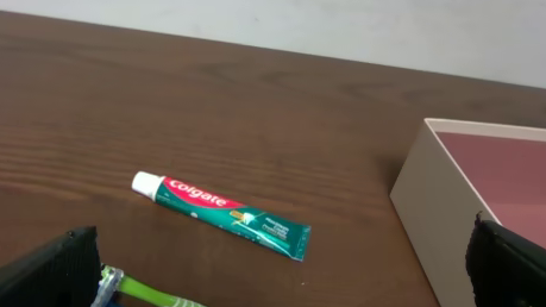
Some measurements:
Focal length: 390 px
down or up in the image to keep the gripper away from the green toothbrush at (162, 300)?
(1) down (2) up
Answer:
(2)
Picture the camera frozen in place: which way must the green toothbrush at (162, 300) move to reach the horizontal centre of the image?
(1) right (2) left
Answer:
(1)
how far and which way, in camera directions (left/right, up/down, forward/back), is the green toothbrush at (162, 300) from the Colgate toothpaste tube at (220, 214)?
(1) 2.8 cm left, 3.7 cm up and 6.0 cm back (2) 2.8 cm right, 3.7 cm up and 6.0 cm back (3) 2.8 cm right, 3.7 cm down and 6.0 cm back (4) 2.8 cm left, 3.7 cm down and 6.0 cm back
Answer:
(4)
